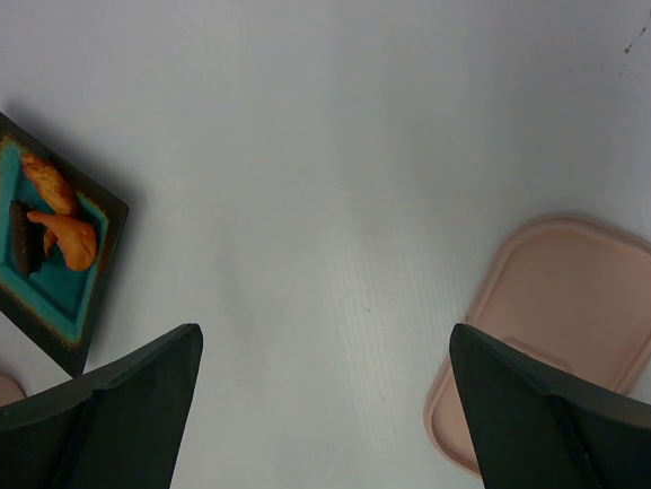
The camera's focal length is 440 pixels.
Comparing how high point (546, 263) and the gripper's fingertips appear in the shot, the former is higher.
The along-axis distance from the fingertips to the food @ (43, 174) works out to 0.238 metres.
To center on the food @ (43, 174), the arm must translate left.
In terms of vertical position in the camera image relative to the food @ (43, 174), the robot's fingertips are further down.
